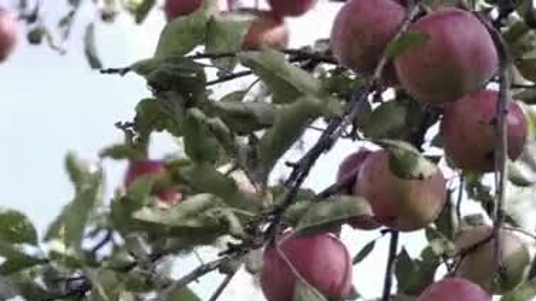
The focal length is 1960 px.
1. Say the depth of the ripe apple at column 447, row 57.
5.1 ft
2. point column 326, row 210 further than 9.4 ft from cam
No
3. How far is point column 390, row 20 from me, looking through this camera?
5.3 ft
4. If you measured straight from the ripe apple at column 447, row 57 to point column 326, row 210 with a ruler, what would you get?
0.6 ft
5. Say the depth of point column 357, row 34.
5.3 ft
6. Is point column 431, row 90 nearer than 10 ft to the camera or not?
Yes
7. If you stretched a string from point column 390, row 20 straight to point column 357, row 34, how long would it be?
0.1 ft
